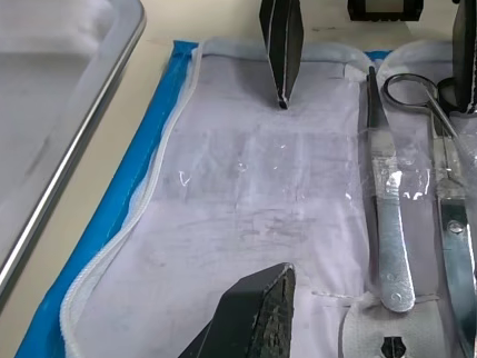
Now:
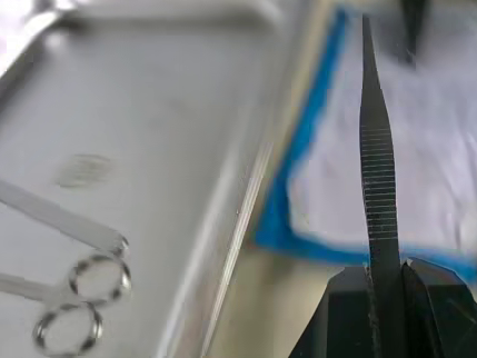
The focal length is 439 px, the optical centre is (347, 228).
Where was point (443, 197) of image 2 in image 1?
[318, 285]
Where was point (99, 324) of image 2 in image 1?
out of view
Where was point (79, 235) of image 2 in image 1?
out of view
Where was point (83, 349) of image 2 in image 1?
out of view
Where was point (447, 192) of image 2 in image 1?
[324, 278]
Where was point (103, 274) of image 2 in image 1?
out of view
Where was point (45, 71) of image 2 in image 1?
out of view
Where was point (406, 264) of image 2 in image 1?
on the gripper
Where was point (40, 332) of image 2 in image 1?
out of view
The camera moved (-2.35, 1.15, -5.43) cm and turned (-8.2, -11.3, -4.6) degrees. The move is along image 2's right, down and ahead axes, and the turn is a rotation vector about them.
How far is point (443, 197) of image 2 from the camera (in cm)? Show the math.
Match in image 1: (318, 285)
Lens distortion: small
With the camera's turn undone = (318, 285) rotated by (8.2, 11.3, 4.6) degrees = (403, 223)
Disparity in x = 403 - 443 = -40 px
Pixels from centre = 403 - 347 = 56 px
Depth = (focal length * move right - pixels from centre * move ahead) / disparity = (439 * (-2.35) - 56 * (-5.43)) / (-40) = (-1031.65 - (-304.08)) / (-40) = -727.57 / (-40) = 18.2 cm
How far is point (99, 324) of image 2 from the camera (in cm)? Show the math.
Match in image 1: out of view, so can't triangulate
Depth by eye ~ 17.2 cm
